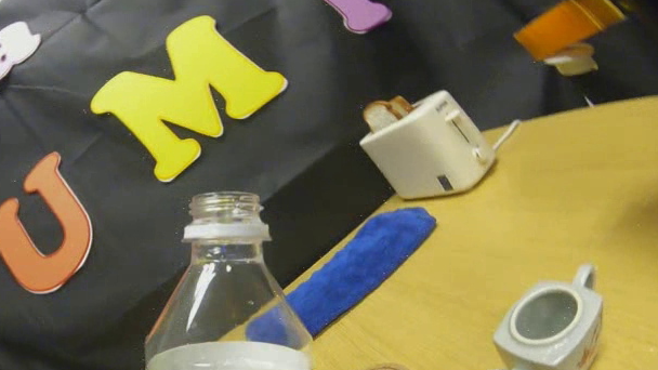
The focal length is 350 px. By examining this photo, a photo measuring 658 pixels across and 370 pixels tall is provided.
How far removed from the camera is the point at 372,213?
2.205 ft

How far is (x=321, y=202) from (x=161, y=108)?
0.354 meters

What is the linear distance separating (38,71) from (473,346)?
2.930ft

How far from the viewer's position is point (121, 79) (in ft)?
1.821

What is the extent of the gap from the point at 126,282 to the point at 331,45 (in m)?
0.660

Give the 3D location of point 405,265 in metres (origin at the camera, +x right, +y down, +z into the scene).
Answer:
(0.105, 0.114, 0.439)

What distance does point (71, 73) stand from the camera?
0.533 m

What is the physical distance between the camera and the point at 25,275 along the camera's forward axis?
1.489 feet

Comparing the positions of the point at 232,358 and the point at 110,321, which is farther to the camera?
the point at 110,321

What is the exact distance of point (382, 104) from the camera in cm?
65.9

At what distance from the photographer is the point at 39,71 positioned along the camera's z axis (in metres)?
0.515

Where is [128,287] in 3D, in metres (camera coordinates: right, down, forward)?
(-0.352, 0.198, 0.502)

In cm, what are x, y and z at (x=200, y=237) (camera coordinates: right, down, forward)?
(-3.9, 1.8, 9.7)

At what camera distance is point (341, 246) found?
2.047 feet

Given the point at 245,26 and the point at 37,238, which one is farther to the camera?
the point at 245,26

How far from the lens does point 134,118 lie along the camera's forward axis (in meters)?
0.552

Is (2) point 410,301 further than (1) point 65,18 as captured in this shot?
No

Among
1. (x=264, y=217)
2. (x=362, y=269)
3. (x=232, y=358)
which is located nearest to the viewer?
(x=232, y=358)

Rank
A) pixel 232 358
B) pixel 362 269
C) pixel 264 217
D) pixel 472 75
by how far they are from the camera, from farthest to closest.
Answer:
pixel 472 75 → pixel 264 217 → pixel 362 269 → pixel 232 358

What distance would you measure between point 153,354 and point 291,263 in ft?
1.741

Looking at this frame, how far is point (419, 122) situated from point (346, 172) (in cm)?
20.5

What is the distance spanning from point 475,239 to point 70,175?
677 millimetres

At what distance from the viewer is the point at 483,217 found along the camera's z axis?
43.6 cm
